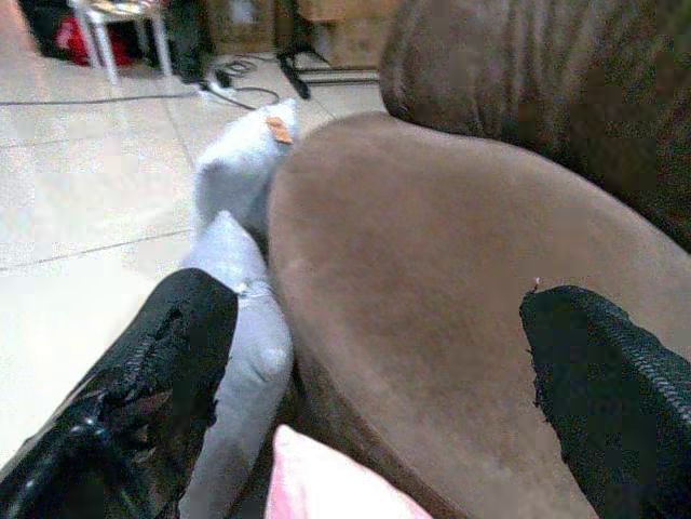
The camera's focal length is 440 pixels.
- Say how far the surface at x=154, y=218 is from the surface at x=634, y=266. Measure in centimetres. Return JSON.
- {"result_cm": 101}
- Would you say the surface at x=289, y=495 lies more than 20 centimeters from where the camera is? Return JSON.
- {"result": true}
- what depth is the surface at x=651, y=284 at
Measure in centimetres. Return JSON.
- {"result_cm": 48}
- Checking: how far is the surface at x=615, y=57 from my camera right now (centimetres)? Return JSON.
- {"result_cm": 62}
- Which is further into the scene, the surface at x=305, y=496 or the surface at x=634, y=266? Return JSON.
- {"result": "surface at x=634, y=266"}
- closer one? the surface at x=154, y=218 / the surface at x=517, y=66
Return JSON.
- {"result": "surface at x=517, y=66"}
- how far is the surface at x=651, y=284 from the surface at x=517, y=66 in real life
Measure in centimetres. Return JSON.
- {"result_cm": 39}
